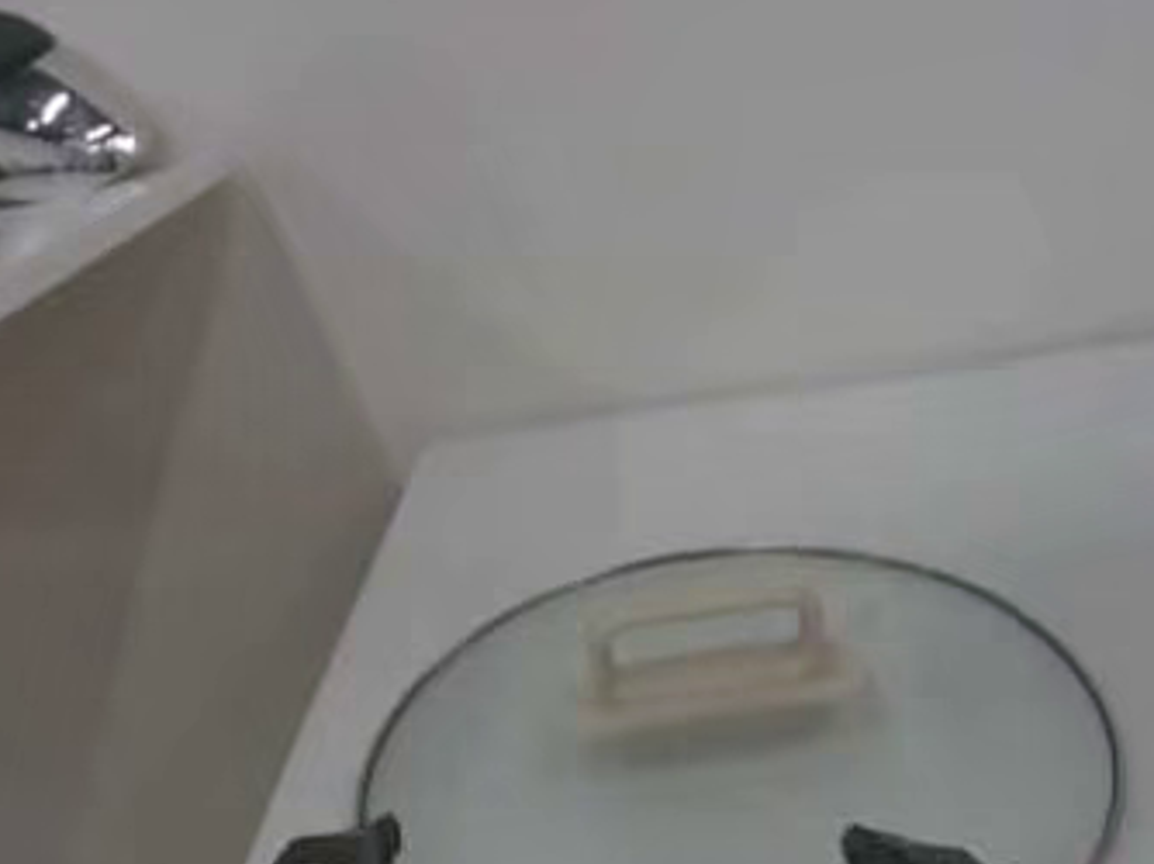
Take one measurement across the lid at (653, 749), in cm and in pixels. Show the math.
Real size ~ 28.3 cm
Edge pixels: (378, 749), (1117, 749)
Apparent size = 1117 - 378 = 739 px
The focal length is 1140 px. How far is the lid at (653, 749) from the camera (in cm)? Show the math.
Depth = focal length * real size / apparent size = 1140 * 28.3 / 739 = 43.7 cm
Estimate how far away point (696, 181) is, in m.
0.669
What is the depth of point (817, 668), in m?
0.409
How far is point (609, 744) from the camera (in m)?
0.450
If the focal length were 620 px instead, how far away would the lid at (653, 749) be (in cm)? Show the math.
Depth = focal length * real size / apparent size = 620 * 28.3 / 739 = 23.7 cm
